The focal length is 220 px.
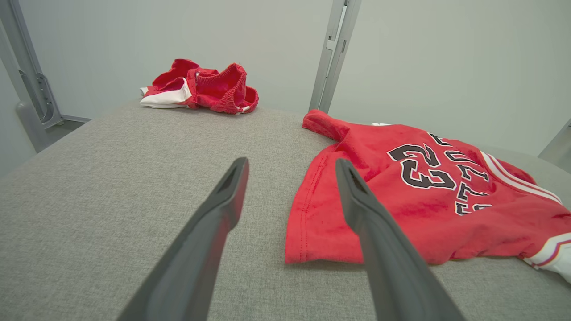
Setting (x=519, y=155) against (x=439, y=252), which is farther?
(x=519, y=155)

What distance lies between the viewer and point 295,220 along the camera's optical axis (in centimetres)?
20.7

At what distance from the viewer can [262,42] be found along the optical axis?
670mm

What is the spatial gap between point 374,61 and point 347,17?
158mm

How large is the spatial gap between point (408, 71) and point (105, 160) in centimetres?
81.1

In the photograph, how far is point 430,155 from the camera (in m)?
0.324

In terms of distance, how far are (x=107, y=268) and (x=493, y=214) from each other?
0.379m

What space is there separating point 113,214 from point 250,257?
0.135 m

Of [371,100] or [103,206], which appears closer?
[103,206]

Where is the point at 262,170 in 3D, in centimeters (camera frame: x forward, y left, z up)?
(27.7, 3.1, -2.4)

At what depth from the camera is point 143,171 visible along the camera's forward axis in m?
0.248

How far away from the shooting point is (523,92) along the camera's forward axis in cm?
73.6

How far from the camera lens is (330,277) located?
0.608ft

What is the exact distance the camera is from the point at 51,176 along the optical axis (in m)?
0.227

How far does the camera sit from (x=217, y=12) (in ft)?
2.058

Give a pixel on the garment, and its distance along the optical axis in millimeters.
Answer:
(446, 223), 220 millimeters

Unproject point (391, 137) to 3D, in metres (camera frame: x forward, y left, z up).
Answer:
(0.360, -0.174, 0.024)

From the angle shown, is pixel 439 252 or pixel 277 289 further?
pixel 439 252
